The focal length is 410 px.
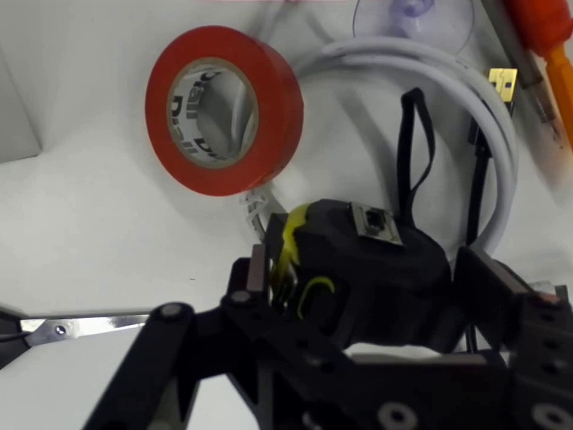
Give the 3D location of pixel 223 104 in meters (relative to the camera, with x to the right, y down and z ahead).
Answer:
(-0.029, -0.051, 0.188)

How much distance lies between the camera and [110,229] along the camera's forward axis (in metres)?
0.21

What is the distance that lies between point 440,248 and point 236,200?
0.10 m

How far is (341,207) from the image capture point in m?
0.17

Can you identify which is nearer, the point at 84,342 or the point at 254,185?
the point at 254,185

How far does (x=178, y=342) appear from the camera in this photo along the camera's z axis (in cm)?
9.9

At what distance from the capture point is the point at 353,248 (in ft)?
0.49

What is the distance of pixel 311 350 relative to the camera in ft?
0.30

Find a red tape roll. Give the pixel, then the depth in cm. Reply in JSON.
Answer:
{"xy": [283, 119], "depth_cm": 15.3}

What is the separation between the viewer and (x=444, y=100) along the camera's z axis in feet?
0.58

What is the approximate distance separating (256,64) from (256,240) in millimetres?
89

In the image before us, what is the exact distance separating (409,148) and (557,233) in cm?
8.0

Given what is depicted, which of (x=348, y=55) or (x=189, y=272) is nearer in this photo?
(x=348, y=55)

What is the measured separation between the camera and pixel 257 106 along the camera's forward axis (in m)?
0.15

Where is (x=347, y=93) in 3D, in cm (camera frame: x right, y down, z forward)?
(2.7, -5.4, 18.1)

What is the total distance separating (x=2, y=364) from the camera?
0.809 feet

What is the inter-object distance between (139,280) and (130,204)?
4.3 centimetres

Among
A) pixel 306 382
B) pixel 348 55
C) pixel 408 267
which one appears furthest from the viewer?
pixel 348 55

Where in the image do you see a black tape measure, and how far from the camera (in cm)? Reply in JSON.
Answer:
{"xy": [366, 268], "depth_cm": 14.4}
